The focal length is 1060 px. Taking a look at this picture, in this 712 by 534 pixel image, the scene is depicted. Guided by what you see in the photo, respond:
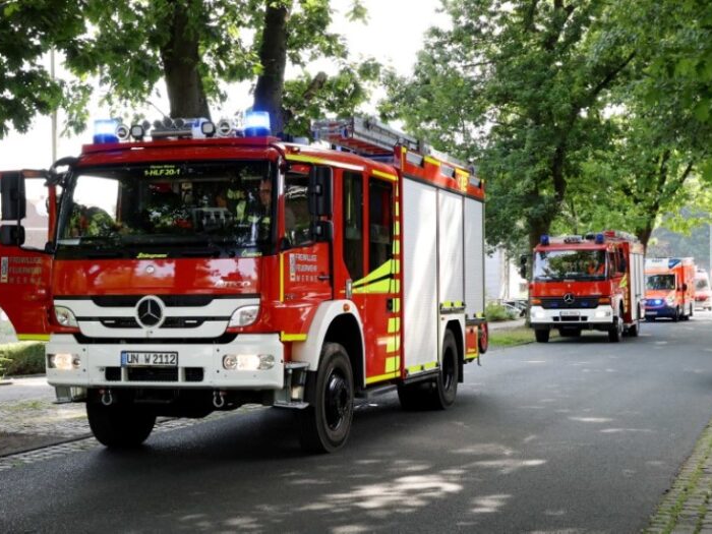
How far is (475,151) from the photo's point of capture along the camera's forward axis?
35774 mm

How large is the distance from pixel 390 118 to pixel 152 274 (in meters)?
14.8

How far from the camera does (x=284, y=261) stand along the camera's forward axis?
8825mm

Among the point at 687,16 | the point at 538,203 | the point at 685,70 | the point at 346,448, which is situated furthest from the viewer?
the point at 538,203

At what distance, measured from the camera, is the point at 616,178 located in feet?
122

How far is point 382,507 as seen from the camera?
24.1ft

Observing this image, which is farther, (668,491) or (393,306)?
(393,306)

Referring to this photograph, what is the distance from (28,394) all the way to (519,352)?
41.7 feet

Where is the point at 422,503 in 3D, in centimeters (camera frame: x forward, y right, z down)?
(744, 47, 167)

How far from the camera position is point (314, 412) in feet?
30.5

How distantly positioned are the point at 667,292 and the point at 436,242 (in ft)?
117

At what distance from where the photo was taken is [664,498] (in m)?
7.64

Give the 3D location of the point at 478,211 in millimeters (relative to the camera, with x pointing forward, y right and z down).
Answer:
(14963, 1733, -791)

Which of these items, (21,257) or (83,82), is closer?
(21,257)

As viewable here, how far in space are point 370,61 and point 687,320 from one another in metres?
30.0

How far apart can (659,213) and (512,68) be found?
1426 centimetres

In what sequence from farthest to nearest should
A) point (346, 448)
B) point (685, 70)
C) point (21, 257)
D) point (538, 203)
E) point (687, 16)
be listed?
point (538, 203), point (687, 16), point (21, 257), point (346, 448), point (685, 70)

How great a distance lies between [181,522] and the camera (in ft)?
22.4

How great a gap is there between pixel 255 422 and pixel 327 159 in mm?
3802

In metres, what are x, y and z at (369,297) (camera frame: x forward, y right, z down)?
(10.45, 0.14, 0.30)

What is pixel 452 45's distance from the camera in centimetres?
3614

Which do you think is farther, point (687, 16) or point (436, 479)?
point (687, 16)

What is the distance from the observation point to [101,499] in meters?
7.60
